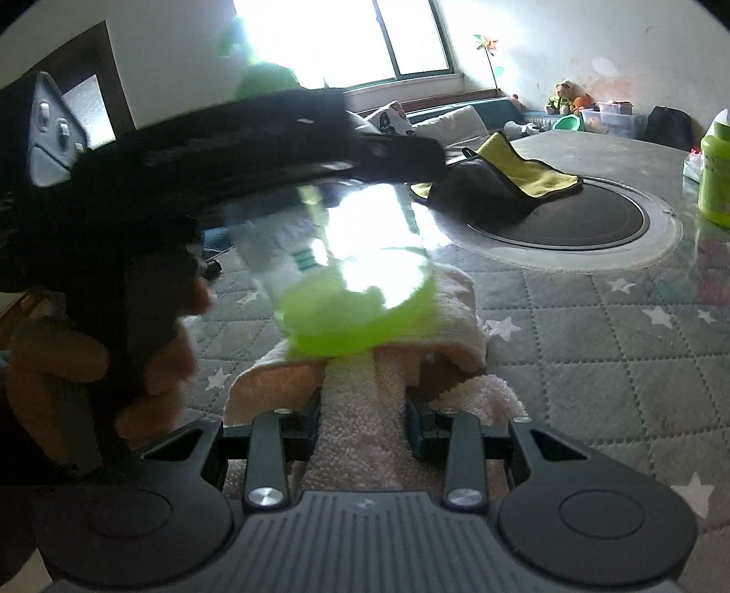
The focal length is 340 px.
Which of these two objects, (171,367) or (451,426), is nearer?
(451,426)

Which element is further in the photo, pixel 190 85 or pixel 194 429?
pixel 190 85

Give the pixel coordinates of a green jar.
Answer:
(716, 178)

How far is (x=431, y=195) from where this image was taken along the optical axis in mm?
379

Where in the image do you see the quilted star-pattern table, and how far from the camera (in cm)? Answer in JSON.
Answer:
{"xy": [593, 342], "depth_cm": 16.2}

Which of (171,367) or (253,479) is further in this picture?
(171,367)

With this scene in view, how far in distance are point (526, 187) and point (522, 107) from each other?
8.863ft

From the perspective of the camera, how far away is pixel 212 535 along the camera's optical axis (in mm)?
44

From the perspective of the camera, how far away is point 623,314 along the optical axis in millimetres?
169

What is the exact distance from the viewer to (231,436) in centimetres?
8.2

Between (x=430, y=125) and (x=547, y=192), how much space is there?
179.5cm

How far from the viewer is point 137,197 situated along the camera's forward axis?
62 mm

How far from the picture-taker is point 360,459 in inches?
3.66

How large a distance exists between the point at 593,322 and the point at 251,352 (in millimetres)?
232

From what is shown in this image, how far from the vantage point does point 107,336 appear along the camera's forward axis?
8.7cm

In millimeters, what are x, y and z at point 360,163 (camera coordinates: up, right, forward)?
(42, -1, 87)

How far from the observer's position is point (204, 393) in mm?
212

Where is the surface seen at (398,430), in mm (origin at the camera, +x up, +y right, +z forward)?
(-37, 11, 105)

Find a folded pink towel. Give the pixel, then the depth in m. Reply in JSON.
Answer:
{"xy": [365, 410], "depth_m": 0.107}

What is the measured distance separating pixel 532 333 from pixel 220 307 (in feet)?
0.911
